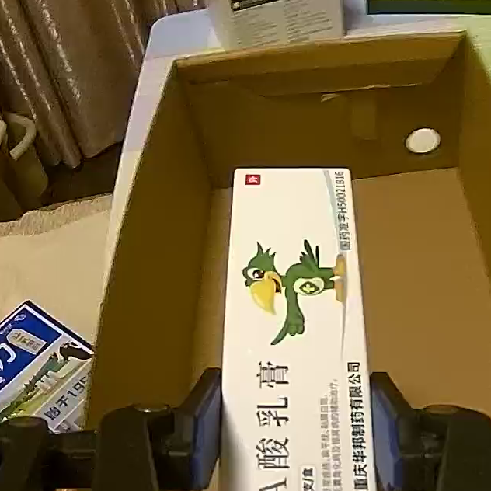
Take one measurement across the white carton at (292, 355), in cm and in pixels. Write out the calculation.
Physical size ≈ 3.7 cm
Edges: (223, 355), (365, 355)
Apparent size = 365 - 223 = 142 px
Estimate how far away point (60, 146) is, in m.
1.67
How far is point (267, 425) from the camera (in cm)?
13.8
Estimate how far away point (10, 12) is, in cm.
133.4
